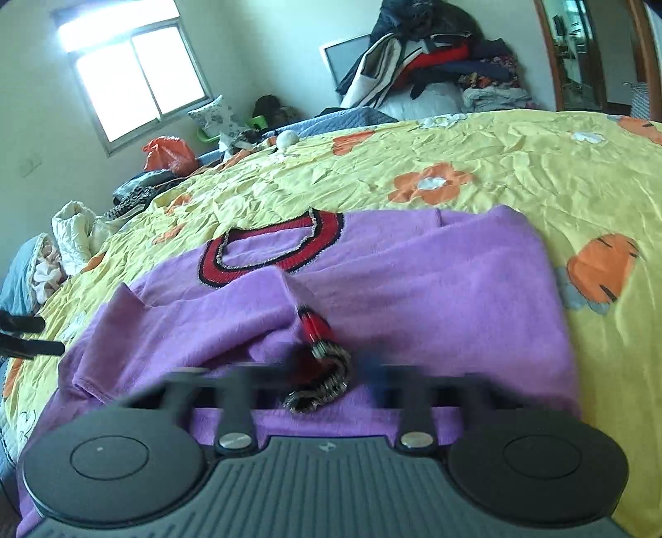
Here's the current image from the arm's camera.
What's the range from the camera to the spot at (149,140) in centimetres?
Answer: 198.4 cm
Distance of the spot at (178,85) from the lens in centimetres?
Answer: 208.9 cm
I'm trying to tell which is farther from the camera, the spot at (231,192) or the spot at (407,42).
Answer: The spot at (407,42)
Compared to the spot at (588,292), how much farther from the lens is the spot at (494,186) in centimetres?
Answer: 12.7 cm
